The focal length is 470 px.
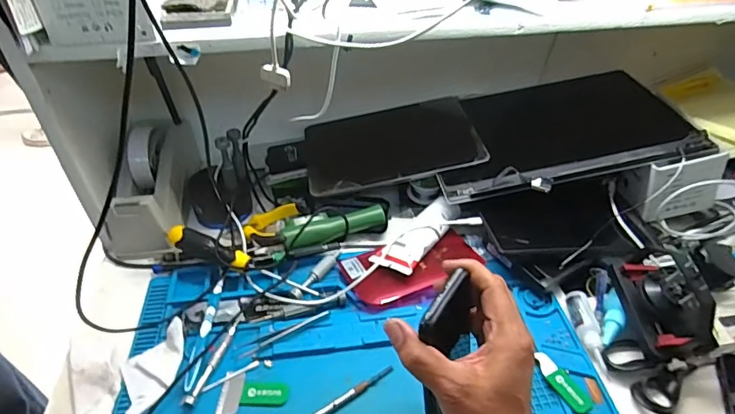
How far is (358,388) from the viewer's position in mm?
470

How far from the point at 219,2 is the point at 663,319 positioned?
57.2cm

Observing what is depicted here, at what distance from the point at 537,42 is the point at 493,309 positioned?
0.521m

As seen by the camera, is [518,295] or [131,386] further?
[518,295]

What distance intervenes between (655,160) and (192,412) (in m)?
0.616

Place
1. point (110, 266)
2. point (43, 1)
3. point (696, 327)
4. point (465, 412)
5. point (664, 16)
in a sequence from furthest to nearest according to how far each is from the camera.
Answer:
point (110, 266) → point (664, 16) → point (696, 327) → point (43, 1) → point (465, 412)

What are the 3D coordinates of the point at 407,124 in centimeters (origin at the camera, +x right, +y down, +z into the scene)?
(6.2, -12.8, 73.0)

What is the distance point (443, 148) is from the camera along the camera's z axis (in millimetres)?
670

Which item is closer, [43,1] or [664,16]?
[43,1]

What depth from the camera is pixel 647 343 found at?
0.475 meters

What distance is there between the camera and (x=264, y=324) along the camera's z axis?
0.529m

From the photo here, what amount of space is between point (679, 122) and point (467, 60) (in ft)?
1.031

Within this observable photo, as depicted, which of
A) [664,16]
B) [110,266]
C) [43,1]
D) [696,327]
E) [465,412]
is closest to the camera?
[465,412]

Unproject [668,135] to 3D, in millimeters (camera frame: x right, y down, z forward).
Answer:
(433, -102, 672)

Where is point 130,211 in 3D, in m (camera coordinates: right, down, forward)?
(-0.282, 0.005, 0.567)

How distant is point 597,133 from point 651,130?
0.245 ft

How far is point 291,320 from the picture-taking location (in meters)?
0.526

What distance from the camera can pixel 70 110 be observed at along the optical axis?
0.526m

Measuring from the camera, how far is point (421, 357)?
344 millimetres

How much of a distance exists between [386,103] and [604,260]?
398 millimetres

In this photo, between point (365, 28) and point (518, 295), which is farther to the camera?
point (518, 295)

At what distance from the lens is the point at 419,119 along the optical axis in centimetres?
73.3

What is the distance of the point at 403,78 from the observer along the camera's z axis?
2.474 feet
